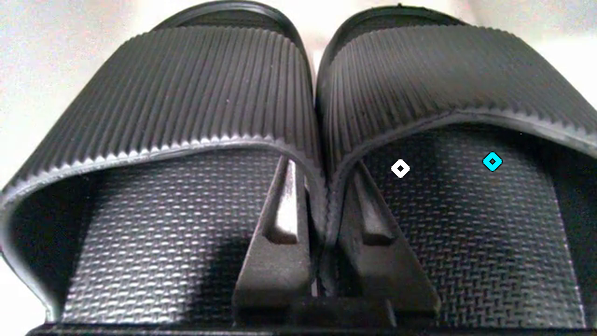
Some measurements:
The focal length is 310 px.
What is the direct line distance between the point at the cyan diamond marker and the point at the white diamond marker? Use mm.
41 millimetres.
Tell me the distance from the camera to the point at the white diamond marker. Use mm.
133 millimetres.
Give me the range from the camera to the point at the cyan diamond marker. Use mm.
133 millimetres.
